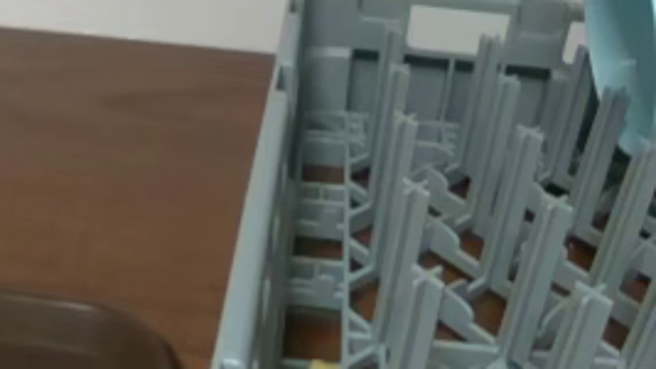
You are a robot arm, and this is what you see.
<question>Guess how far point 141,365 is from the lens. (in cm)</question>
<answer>32.1 centimetres</answer>
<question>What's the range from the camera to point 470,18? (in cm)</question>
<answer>52.6 centimetres</answer>
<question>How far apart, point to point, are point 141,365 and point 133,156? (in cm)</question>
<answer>17.3 centimetres</answer>
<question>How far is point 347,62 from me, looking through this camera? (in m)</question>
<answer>0.487 metres</answer>
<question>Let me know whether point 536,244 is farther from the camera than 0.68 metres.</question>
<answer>no</answer>
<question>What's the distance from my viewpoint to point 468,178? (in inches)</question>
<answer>18.6 inches</answer>
